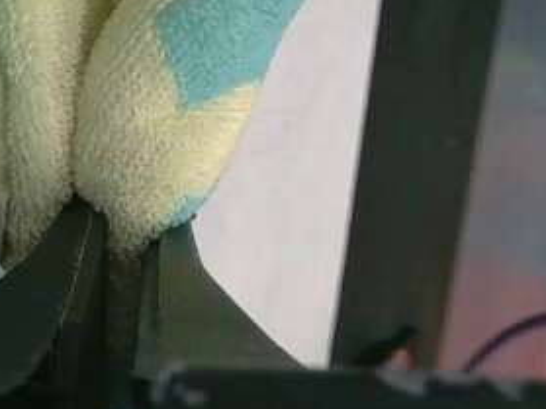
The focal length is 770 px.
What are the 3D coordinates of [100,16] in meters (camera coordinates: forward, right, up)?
(0.120, -0.028, 0.030)

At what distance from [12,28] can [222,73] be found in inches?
1.31

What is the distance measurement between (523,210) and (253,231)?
345 millimetres

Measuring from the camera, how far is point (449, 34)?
32.7 cm

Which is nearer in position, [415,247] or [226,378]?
[226,378]

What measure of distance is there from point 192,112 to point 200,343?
4.7cm

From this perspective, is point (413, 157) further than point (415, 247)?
No

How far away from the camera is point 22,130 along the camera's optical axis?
11.9 cm

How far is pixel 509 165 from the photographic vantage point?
1.546 ft

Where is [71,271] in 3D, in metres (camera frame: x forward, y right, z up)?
(0.101, -0.027, -0.009)

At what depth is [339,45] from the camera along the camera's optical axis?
24.6 cm

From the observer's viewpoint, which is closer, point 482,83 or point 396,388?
point 396,388

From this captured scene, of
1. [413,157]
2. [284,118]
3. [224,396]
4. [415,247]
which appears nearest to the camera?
[224,396]

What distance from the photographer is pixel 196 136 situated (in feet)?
0.395

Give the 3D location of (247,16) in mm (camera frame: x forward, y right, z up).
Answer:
(115, -4, 28)

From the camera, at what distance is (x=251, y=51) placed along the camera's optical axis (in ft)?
0.389

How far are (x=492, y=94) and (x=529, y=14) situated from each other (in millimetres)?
57

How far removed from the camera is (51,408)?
54 mm

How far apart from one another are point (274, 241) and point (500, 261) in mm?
305

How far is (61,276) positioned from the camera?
0.323 ft

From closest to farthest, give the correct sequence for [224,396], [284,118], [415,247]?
[224,396] < [284,118] < [415,247]

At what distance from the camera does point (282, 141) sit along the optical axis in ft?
0.757

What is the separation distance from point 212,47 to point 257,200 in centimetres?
11.4
